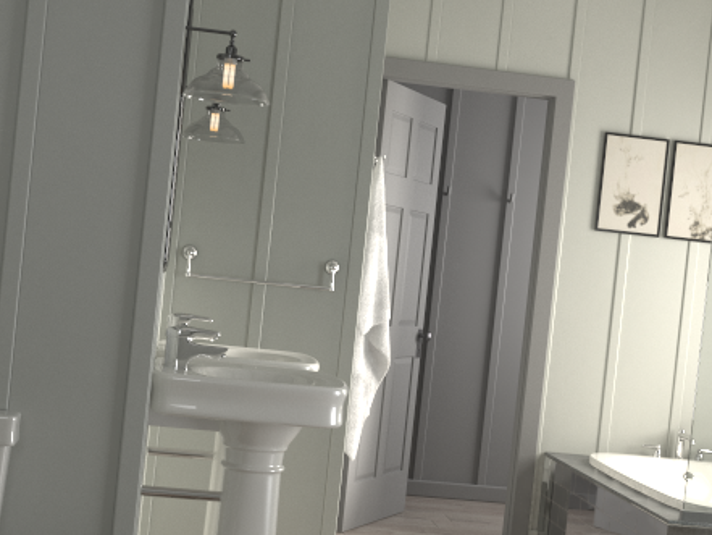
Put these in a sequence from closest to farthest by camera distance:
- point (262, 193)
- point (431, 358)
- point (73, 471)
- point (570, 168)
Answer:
1. point (73, 471)
2. point (262, 193)
3. point (570, 168)
4. point (431, 358)

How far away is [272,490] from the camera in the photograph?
13.3 ft

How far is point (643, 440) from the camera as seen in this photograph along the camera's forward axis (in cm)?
671

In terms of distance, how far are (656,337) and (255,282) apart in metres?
2.24

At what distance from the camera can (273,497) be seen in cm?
407

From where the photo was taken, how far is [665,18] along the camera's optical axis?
22.0 ft

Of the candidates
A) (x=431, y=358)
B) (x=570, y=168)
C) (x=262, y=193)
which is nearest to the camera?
(x=262, y=193)

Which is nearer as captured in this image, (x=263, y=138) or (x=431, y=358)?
(x=263, y=138)

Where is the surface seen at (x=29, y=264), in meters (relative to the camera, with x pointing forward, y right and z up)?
(3.61, -0.82, 0.01)

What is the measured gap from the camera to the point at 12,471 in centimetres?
361

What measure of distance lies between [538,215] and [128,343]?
3.38 m

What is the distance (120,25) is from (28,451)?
3.62 ft

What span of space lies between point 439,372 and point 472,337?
0.27 m

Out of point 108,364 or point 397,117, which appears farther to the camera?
point 397,117

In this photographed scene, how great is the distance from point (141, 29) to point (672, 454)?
398 centimetres

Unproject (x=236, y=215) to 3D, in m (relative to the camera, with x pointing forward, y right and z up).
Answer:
(5.43, -0.45, 0.20)

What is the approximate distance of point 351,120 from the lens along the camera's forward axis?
18.0 ft

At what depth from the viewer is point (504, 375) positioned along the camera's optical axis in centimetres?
796

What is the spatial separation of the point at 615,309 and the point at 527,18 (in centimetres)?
141

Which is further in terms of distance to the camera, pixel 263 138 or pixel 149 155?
pixel 263 138

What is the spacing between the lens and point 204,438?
17.8ft

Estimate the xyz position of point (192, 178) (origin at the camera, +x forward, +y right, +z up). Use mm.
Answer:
(5412, -615, 335)

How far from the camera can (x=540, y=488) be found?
6.65 m
